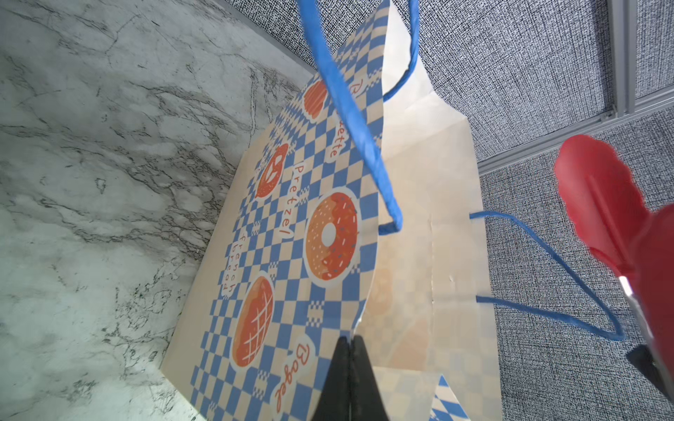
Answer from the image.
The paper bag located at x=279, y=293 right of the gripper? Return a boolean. False
